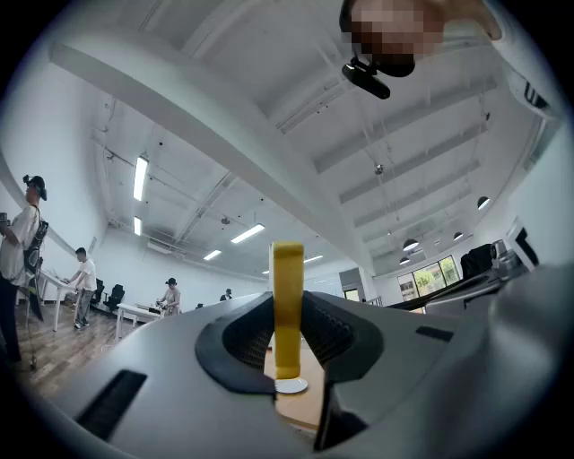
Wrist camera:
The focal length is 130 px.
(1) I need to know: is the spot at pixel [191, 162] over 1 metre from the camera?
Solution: Yes
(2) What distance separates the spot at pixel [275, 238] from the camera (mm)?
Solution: 5408 millimetres
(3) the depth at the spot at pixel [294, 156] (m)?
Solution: 2.017 metres
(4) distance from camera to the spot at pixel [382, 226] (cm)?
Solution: 491.4 centimetres
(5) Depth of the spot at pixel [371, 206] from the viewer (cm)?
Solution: 409.9 centimetres
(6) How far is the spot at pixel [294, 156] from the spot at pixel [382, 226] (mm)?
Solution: 4916 millimetres
